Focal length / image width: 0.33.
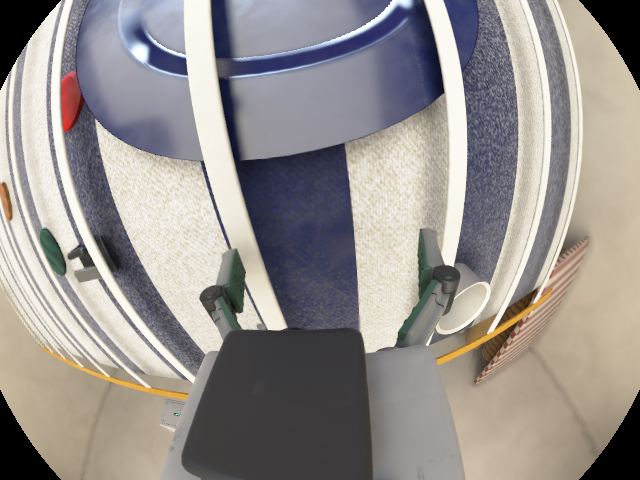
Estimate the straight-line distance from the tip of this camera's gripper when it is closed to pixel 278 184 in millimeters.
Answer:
91

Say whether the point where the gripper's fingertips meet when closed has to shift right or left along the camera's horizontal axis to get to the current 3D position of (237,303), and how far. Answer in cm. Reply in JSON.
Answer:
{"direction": "left", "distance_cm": 5.8}

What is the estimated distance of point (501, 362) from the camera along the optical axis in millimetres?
958

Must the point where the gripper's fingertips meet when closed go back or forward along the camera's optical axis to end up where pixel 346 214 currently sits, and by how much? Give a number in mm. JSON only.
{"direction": "forward", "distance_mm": 69}

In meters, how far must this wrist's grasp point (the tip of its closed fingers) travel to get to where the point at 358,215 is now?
0.09

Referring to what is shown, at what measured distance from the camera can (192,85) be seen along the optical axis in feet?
0.36

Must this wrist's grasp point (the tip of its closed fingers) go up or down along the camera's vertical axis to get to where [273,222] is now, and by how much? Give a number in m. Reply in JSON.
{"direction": "up", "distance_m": 0.028}

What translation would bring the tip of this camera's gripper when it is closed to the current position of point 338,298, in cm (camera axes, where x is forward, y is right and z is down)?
(12.4, 2.0, 7.1)

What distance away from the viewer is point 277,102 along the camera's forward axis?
14.8 cm

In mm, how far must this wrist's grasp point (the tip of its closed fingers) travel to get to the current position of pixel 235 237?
79

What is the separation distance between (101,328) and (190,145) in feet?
1.66

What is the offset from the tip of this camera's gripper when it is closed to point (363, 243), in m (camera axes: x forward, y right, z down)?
(0.088, 0.046, -0.005)

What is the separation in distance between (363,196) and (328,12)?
0.20 m

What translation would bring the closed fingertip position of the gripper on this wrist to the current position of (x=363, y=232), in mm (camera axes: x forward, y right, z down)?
(81, 44, -18)

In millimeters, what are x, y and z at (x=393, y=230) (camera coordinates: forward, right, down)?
(243, 88, -11)

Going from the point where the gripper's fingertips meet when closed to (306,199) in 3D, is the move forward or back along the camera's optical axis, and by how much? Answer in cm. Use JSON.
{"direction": "forward", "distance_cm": 5.6}

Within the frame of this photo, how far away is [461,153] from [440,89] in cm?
6.8

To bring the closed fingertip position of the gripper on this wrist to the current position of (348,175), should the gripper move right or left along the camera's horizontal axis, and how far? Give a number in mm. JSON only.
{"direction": "right", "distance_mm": 23}

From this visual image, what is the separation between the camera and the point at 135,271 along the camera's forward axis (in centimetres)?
22.4

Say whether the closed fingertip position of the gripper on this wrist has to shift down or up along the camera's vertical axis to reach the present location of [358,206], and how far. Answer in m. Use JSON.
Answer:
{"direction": "up", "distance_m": 0.045}
